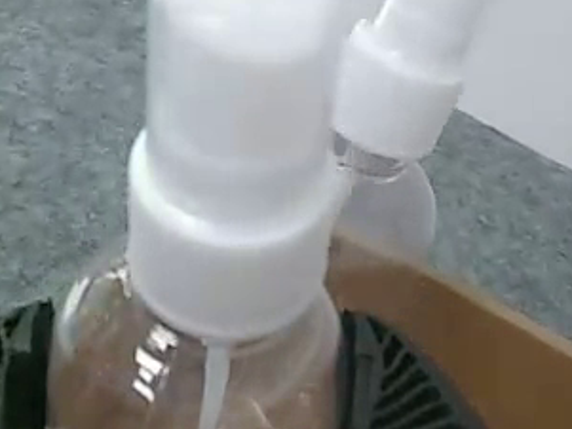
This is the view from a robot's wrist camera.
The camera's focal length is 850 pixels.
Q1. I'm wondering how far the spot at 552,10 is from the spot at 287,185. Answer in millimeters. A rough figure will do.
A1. 286mm

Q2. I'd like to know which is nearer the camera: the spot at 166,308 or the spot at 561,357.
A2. the spot at 166,308

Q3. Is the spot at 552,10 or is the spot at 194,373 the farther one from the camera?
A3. the spot at 552,10

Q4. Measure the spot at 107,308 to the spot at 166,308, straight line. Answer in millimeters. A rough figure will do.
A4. 15mm

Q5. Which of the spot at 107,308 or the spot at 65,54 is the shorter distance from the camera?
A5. the spot at 107,308

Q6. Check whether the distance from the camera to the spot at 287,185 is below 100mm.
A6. yep

